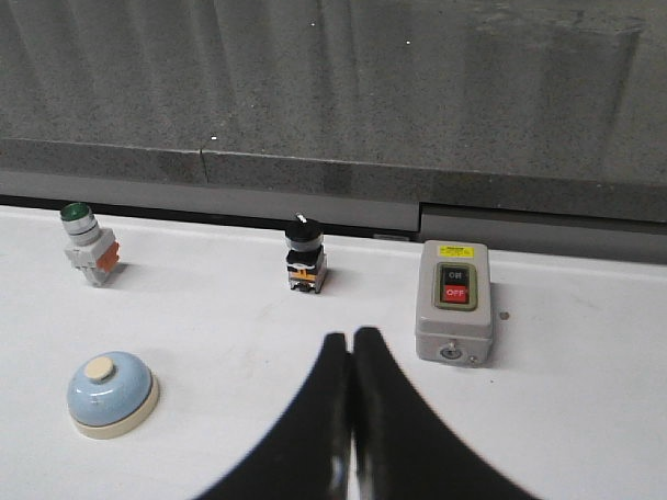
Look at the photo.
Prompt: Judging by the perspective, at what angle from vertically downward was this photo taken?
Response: 51 degrees

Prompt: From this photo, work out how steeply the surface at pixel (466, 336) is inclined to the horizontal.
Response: 88 degrees

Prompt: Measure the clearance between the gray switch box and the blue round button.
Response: 0.20 meters

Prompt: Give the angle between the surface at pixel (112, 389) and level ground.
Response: 32 degrees

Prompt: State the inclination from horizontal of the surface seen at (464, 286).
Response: 1 degree

